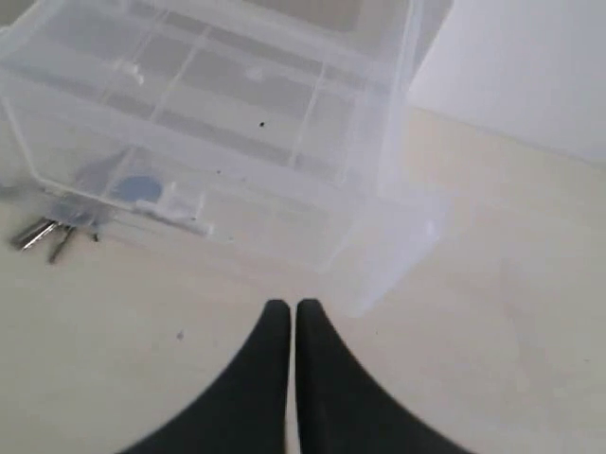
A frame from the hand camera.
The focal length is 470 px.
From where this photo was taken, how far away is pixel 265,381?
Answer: about 7.9 cm
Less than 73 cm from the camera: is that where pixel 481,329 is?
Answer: yes
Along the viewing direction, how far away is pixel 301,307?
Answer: about 11.2 cm
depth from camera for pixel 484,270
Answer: about 42.0 cm
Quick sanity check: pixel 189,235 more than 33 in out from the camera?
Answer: no
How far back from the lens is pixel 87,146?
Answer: about 39.3 cm
